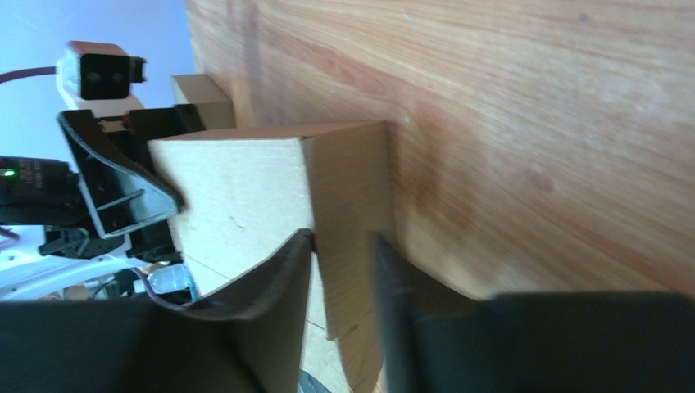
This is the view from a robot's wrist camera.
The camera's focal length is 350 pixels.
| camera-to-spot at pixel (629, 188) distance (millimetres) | 85 |
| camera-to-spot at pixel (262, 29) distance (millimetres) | 287 |
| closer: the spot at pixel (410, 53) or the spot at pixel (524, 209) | spot at pixel (524, 209) |
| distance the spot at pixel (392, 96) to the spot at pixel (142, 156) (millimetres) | 230 |
